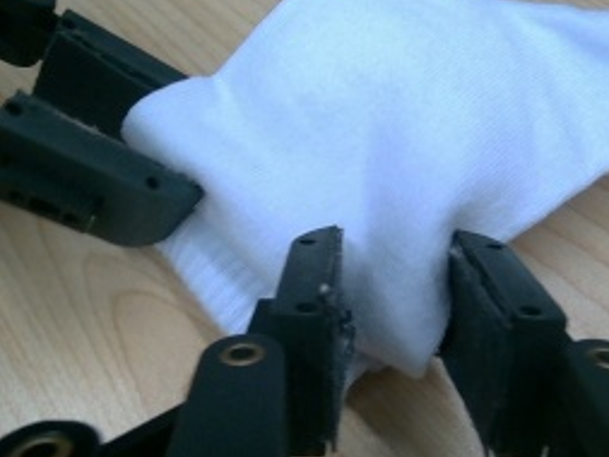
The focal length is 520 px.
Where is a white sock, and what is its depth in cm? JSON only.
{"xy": [446, 102], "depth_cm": 10.4}
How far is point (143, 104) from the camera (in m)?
0.102
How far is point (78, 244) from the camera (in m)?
0.136
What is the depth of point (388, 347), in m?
0.094
